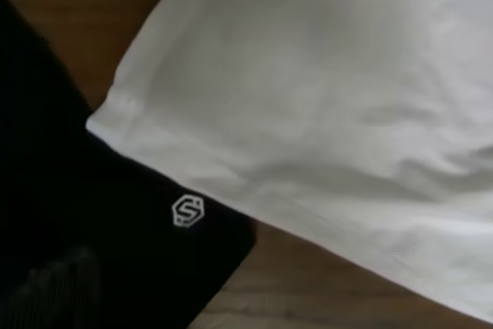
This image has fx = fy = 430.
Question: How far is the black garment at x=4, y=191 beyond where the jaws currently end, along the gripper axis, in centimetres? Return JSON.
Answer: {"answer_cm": 11.1}

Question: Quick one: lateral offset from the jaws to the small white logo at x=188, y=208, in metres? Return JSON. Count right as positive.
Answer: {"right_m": -0.064}

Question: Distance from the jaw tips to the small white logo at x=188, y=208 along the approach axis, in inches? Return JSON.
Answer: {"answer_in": 4.7}

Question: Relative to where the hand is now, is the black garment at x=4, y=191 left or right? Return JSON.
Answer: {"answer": "left"}

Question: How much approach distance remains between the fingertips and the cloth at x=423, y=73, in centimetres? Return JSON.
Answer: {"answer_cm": 18.4}

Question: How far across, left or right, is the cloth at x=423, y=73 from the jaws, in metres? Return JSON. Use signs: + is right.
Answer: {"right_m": 0.074}

